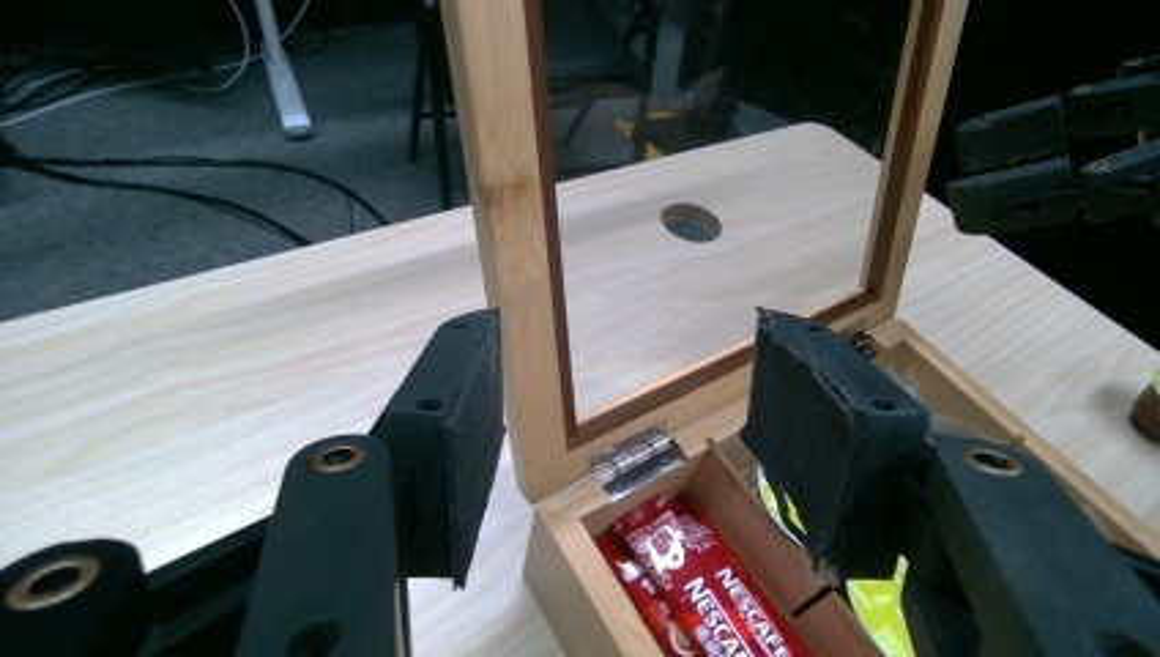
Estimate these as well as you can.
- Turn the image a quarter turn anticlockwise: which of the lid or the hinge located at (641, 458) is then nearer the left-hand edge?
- the lid
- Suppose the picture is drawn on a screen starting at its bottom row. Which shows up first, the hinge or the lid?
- the hinge
